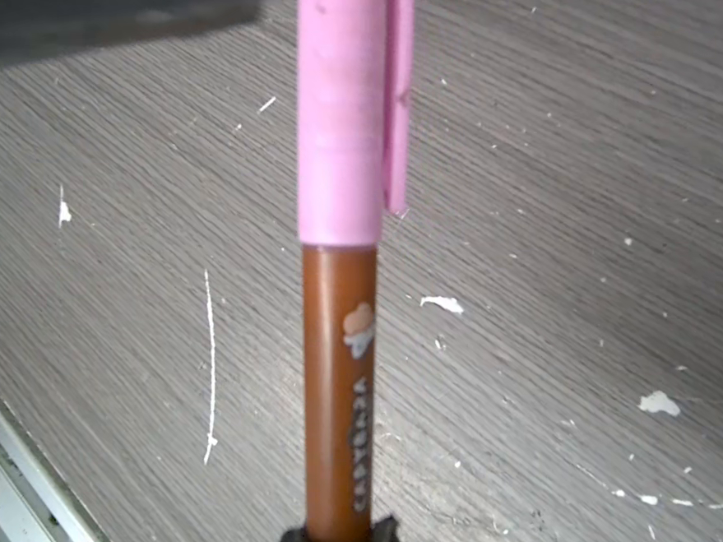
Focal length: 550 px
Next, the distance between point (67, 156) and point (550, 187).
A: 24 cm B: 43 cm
A
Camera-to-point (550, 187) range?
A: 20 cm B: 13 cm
A
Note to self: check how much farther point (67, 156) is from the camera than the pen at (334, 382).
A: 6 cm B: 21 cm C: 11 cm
B
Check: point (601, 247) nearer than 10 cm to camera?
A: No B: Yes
A
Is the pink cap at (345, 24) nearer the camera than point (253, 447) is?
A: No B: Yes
B
